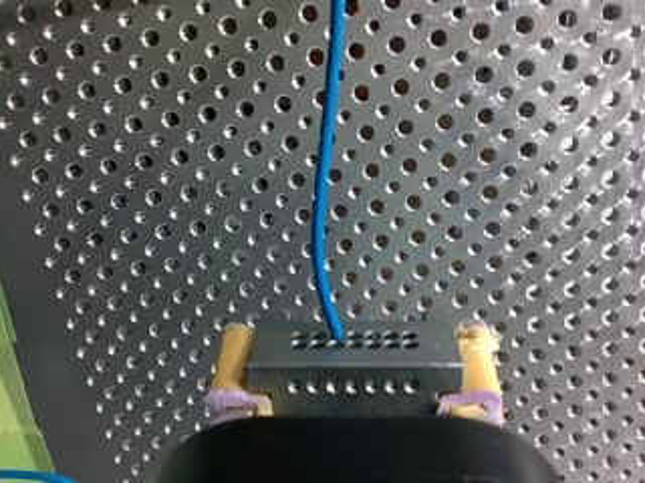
What's the camera's distance to the black connector at x=353, y=367? Report lengths in m. Tell me briefly.
Somewhere near 0.111 metres.
How much distance separates the camera from the surface at x=611, y=182? Report lengths in m. Answer in a sentence.
The depth is 0.308 metres.
the depth at the surface at x=49, y=413? Report lengths in m. Tell me briefly.
About 0.396 metres.
For the log: distance between the surface at x=283, y=182 and the black connector at x=353, y=367? Report lengths in m. Tell me briefly.
approx 0.224 metres
